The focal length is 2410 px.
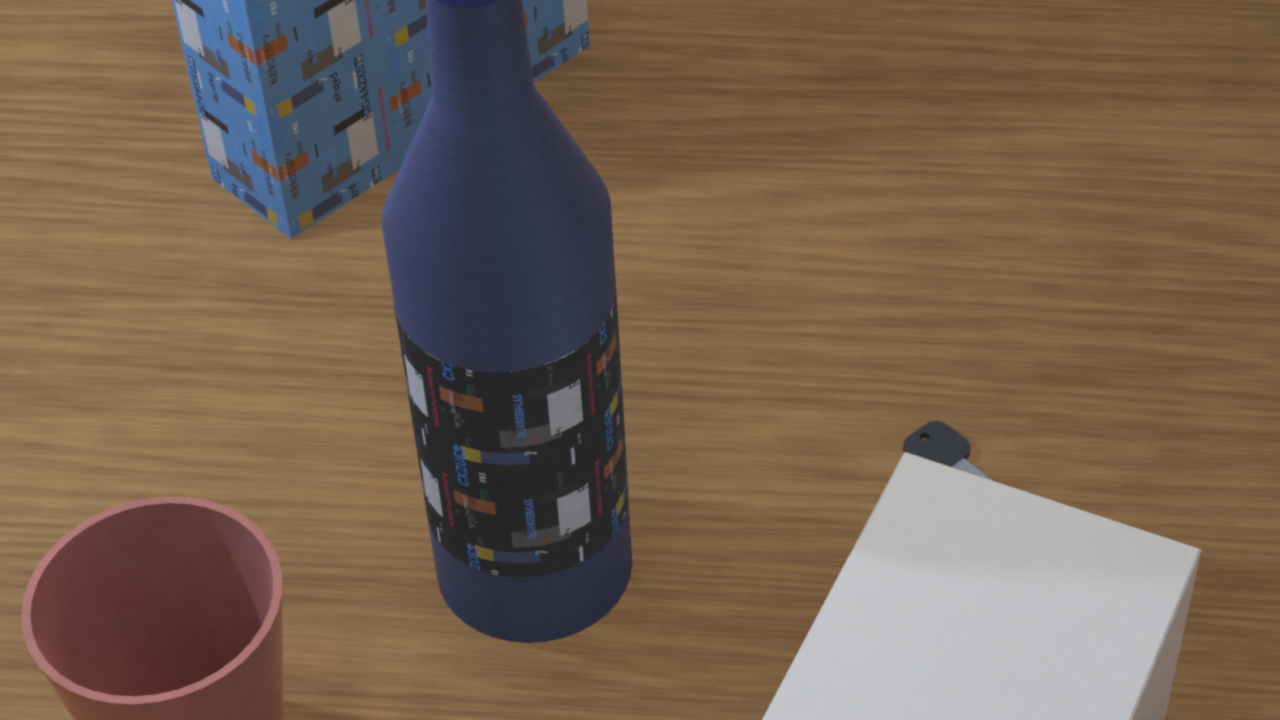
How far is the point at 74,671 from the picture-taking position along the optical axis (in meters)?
0.84

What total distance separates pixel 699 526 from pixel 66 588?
248 mm

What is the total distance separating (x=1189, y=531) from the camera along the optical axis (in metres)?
0.93

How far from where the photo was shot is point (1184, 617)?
0.82m

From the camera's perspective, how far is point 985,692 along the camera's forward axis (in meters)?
0.76

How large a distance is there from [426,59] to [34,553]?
27.9cm

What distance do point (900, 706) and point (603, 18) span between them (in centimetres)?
49.2

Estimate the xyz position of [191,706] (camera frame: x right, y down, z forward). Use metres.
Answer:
(-0.146, 0.113, 0.785)

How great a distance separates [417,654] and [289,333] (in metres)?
0.18

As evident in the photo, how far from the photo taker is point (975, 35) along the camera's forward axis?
3.734ft

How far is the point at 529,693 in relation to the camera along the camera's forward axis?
88.9 centimetres

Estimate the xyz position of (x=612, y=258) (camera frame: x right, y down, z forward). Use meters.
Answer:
(-0.009, -0.034, 0.803)

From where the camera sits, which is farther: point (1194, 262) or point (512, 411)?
point (1194, 262)

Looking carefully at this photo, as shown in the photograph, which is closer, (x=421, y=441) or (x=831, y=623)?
(x=831, y=623)

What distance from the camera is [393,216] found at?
0.78m

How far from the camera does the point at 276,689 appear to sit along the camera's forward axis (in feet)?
2.72

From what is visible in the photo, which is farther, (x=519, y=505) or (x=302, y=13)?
(x=302, y=13)
